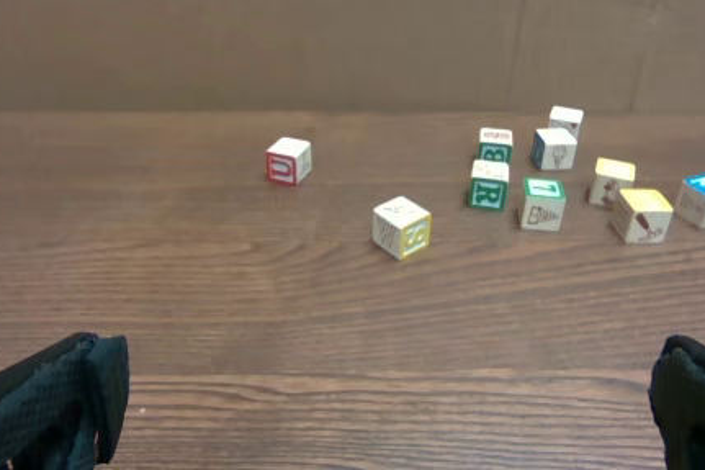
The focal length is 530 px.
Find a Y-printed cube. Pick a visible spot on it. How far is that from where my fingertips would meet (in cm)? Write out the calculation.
Where the fingertips would meet: at (365, 365), depth ≈ 9.5 cm
Y-printed cube: at (403, 221), depth ≈ 37.8 cm
Forward = object depth - fingertip depth = 37.8 - 9.5 = 28.3 cm
Right of the fingertips ≈ 2.4 cm
Down from the fingertips ≈ -0.2 cm
Straight-line distance = √(forward² + right² + down²) = √(28.3² + 2.4² + (-0.2)²) = 28.4 cm
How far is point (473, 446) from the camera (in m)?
0.262
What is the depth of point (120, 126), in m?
0.586
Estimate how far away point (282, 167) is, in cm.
47.1
